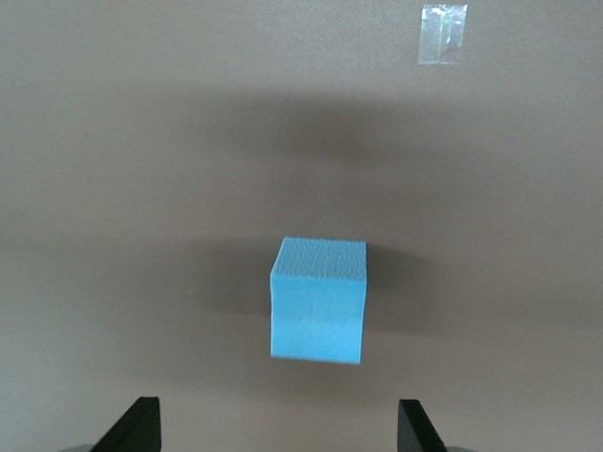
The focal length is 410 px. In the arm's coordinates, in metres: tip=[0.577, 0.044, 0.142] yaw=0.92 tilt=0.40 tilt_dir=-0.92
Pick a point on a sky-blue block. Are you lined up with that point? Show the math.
Sky-blue block: at (318, 275)
Going straight down, the gripper lands at: (306, 282)
Error right in the image ≈ 0.007 m
Error up in the image ≈ 0.004 m
Image right, in the arm's axes = (cos(yaw), sin(yaw)) = (cos(0.92), sin(0.92)) = (0.606, 0.796)
Image up, in the arm's axes = (-sin(yaw), cos(yaw)) = (-0.796, 0.606)
Move = error right × image right + error up × image up = 0.007 × (0.606, 0.796) + 0.004 × (-0.796, 0.606) = (0.001, 0.008) m
Target = tip + move = (0.577, 0.044) + (0.001, 0.008) = (0.578, 0.052) m
Length of the move = √(0.001² + 0.008²) = 0.008 m
Lined up (within 0.02 m)? 0.008 < 0.02, so yes
